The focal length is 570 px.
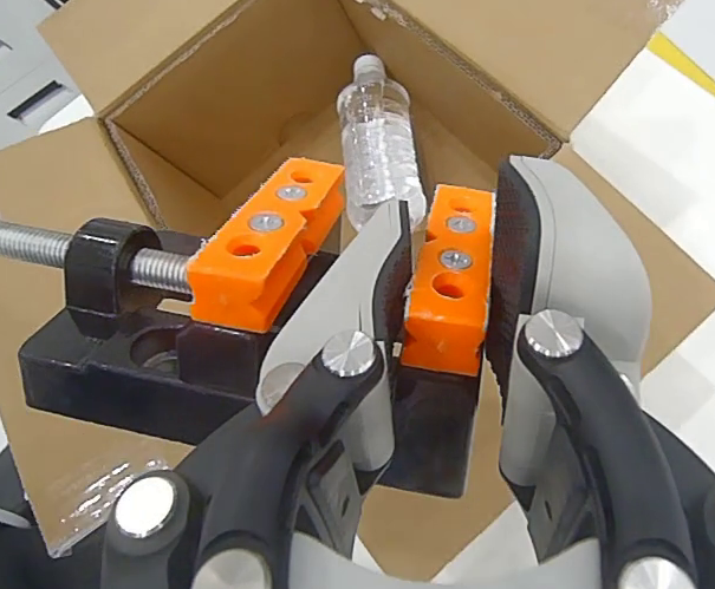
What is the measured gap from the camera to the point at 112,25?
492 millimetres

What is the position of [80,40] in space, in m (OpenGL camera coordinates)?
(-0.237, 0.210, -0.499)

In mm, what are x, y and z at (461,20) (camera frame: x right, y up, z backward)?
(67, 174, -352)

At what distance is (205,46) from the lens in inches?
18.78

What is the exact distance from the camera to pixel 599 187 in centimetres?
29.4

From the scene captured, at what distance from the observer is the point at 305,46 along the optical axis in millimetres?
527

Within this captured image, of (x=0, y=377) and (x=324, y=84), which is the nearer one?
(x=0, y=377)

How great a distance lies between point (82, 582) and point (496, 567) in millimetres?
626

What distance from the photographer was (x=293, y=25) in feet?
1.645

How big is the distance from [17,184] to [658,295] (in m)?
0.437

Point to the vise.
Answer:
(251, 254)

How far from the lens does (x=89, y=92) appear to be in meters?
0.487

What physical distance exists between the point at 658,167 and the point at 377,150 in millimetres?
233

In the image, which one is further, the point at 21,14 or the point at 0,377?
the point at 21,14

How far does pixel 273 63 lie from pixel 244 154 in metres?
0.105

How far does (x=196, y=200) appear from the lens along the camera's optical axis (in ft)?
1.752

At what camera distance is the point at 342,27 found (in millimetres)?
529
